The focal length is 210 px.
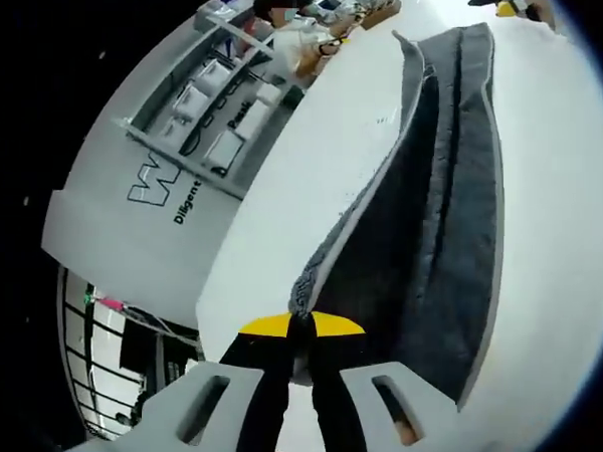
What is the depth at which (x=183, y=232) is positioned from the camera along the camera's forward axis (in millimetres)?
2178

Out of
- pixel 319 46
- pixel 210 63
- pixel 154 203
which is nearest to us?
pixel 319 46

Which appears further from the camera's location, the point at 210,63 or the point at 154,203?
the point at 154,203

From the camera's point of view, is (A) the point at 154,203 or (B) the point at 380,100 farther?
(A) the point at 154,203

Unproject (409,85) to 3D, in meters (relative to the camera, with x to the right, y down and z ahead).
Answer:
(0.204, -0.260, 0.297)

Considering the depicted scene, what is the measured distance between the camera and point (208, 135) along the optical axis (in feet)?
7.13

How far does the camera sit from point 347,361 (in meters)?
0.07

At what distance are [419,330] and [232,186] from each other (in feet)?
6.35

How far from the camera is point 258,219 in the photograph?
61.4 centimetres

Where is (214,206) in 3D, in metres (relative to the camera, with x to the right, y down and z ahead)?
(-1.009, -0.223, 2.330)

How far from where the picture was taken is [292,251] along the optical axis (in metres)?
0.40

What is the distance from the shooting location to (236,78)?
7.176ft

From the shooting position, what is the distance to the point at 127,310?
5.217 ft

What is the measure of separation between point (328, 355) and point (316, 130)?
0.61 meters

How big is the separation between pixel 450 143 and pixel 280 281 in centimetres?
35.7

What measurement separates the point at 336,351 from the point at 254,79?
10.107ft

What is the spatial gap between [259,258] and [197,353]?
2297 mm

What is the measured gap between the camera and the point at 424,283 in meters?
0.18

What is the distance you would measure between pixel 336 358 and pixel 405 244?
166 millimetres

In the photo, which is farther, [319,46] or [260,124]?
[260,124]

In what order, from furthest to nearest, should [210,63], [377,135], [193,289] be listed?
[193,289]
[210,63]
[377,135]

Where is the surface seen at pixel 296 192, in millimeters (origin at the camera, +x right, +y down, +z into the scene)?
(-11, -80, 501)

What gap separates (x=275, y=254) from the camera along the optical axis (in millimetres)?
448
